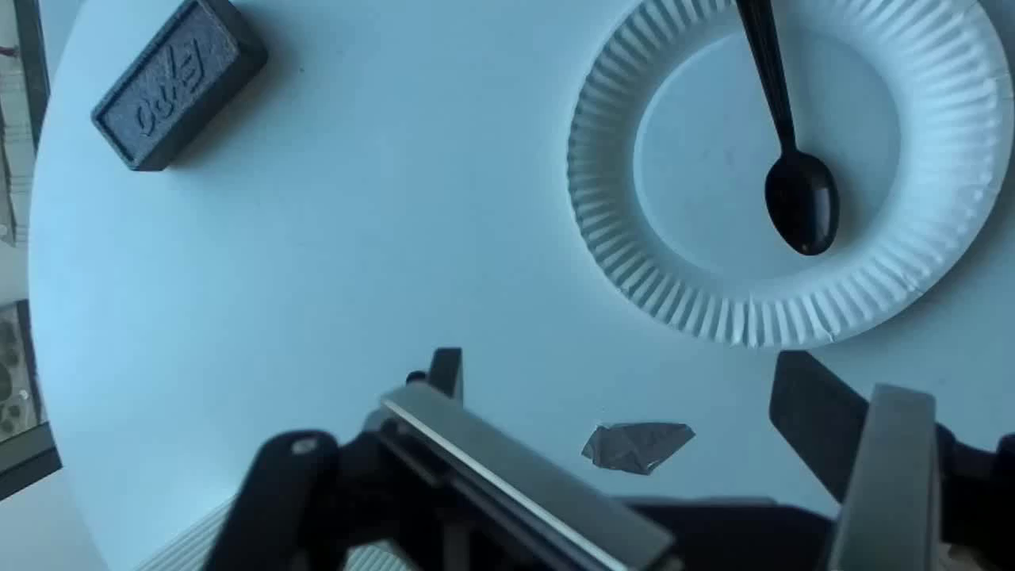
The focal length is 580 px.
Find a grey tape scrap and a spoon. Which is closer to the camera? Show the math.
Grey tape scrap: at (638, 446), depth ≈ 39.1 cm
Spoon: at (803, 203), depth ≈ 32.0 cm
Depths: 32.0 < 39.1
Answer: spoon
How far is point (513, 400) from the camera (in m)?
0.41
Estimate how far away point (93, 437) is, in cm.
52.5
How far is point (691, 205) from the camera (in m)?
0.35
